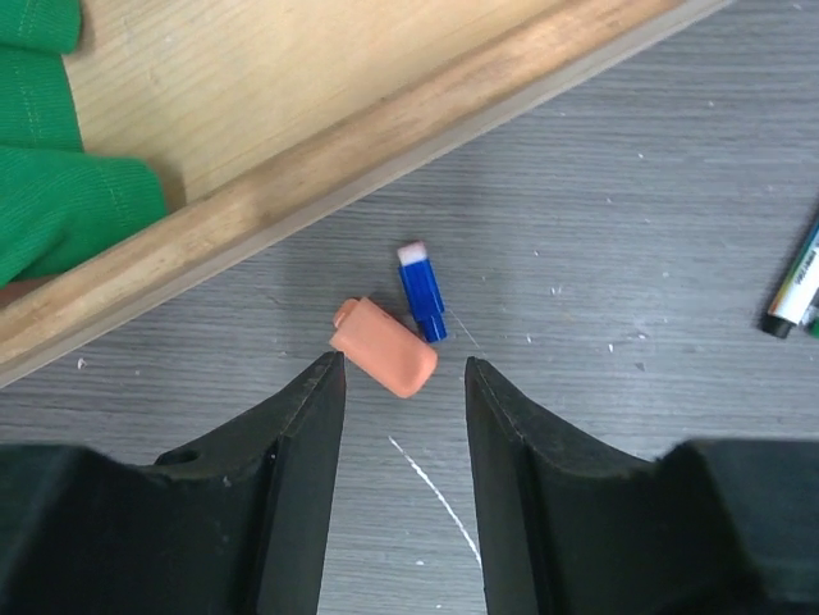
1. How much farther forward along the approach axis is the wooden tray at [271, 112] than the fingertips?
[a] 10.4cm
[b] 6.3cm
a
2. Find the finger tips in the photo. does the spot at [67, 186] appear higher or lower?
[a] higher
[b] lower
a
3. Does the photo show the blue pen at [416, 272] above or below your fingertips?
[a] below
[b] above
b
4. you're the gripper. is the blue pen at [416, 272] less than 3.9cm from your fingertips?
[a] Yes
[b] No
b
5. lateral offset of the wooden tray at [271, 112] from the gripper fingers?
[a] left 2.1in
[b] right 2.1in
a
